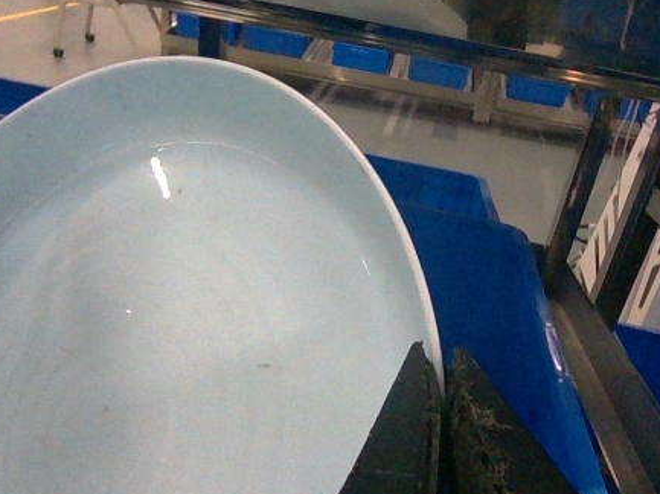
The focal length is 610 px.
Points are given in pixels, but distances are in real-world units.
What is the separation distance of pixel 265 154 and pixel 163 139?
33mm

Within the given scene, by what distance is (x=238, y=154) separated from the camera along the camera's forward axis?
15.2 centimetres

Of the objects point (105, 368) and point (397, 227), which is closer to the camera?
point (397, 227)

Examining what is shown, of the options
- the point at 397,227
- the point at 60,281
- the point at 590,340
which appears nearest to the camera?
the point at 397,227

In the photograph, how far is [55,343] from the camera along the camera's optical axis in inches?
6.53

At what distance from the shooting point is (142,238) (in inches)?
6.41

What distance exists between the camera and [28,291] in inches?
6.79

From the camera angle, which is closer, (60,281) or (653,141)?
(60,281)

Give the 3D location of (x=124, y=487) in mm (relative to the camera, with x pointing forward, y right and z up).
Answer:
(140, -45, -53)

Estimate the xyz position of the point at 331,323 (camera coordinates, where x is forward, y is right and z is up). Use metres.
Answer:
(0.130, 0.000, -0.016)

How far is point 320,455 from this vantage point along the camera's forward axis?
0.122 meters

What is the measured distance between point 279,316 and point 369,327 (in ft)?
0.081

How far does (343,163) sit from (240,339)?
0.048 m

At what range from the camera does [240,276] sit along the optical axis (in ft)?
0.483

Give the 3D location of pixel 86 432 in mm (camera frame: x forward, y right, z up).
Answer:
(152, -58, -44)

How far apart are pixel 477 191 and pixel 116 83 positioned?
3.013ft

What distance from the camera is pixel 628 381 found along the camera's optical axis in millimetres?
701

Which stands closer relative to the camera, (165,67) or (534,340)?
(165,67)

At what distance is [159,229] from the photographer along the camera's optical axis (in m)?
0.161

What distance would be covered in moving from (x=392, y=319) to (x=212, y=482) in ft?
0.170

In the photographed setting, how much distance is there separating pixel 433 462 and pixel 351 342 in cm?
4.6

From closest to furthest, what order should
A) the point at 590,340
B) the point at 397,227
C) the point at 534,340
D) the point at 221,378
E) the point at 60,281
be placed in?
the point at 397,227, the point at 221,378, the point at 60,281, the point at 534,340, the point at 590,340

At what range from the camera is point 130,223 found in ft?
0.542
